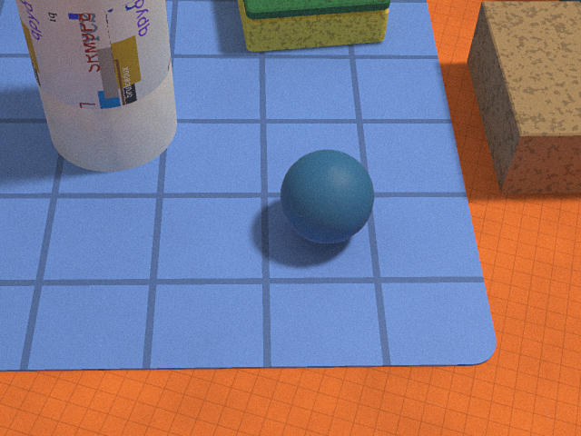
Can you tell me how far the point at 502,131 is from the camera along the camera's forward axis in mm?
397

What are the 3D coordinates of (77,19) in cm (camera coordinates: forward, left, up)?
(33.3, 8.1, 7.6)

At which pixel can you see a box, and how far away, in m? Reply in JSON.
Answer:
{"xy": [530, 93], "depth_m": 0.388}

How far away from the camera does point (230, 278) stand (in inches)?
14.44

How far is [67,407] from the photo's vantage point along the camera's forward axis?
1.081 feet

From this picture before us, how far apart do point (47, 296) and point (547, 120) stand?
224 millimetres

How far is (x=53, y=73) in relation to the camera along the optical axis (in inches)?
14.15

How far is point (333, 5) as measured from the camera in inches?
17.28

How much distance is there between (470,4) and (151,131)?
20.6 centimetres

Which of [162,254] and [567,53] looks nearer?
[162,254]

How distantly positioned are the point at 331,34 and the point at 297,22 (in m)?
0.02

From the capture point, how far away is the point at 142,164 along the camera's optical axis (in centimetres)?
40.5

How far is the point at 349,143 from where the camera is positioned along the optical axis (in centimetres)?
41.8

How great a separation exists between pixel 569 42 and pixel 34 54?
0.24 meters

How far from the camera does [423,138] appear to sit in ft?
1.38

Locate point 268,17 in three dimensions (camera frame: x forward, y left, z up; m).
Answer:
(0.438, 0.011, 0.100)

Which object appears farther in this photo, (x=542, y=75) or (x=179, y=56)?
(x=179, y=56)

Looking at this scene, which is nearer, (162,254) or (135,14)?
(135,14)
